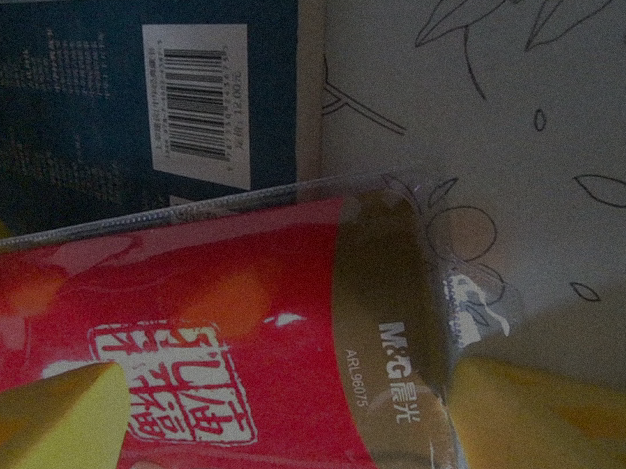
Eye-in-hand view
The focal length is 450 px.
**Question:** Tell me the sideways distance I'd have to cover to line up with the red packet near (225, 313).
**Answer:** left: 0.014 metres

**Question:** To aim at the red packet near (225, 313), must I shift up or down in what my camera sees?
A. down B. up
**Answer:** B

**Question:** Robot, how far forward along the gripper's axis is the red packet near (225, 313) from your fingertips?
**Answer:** 0.006 metres

